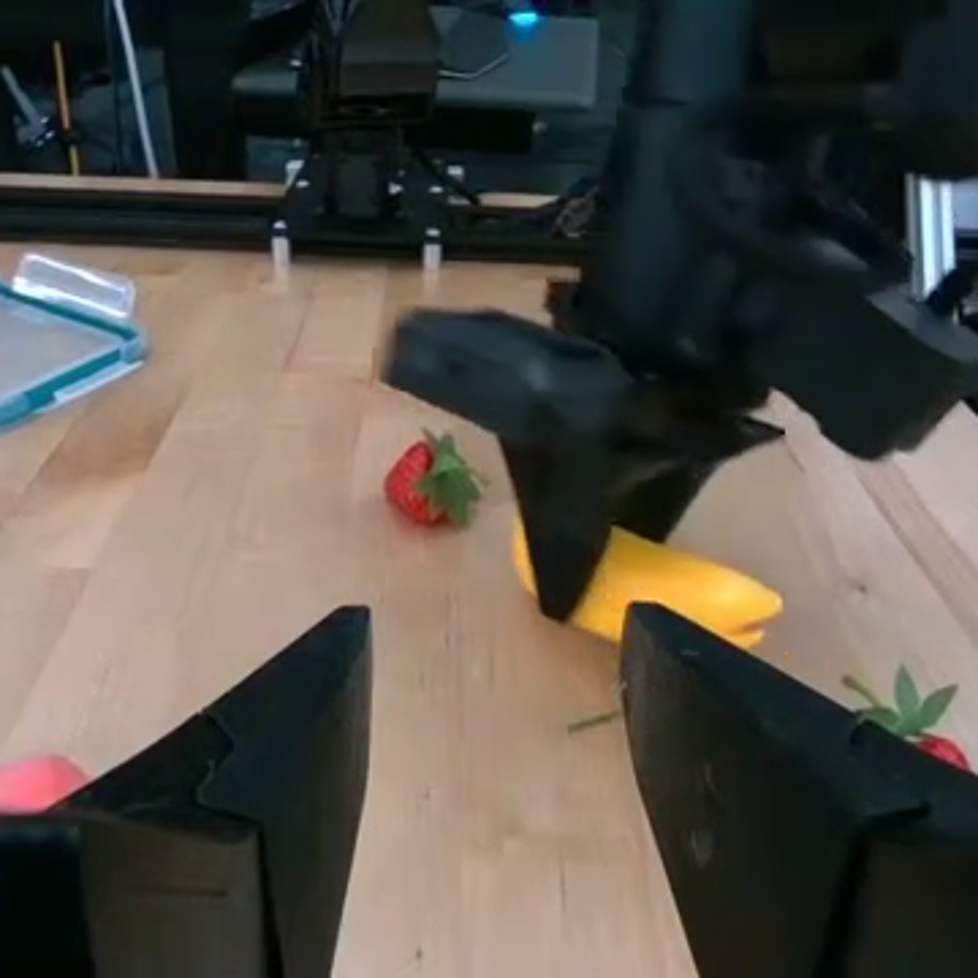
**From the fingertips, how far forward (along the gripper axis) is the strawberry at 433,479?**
Roughly 9.5 in ahead of the tips.

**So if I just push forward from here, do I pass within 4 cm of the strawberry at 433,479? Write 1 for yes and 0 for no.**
0

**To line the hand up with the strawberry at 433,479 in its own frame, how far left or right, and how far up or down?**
Move 0.1 in right and 2.3 in down.

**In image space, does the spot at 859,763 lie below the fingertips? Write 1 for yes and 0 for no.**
1.

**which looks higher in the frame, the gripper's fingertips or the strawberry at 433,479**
In the frame, the strawberry at 433,479 appears higher than the gripper's fingertips.

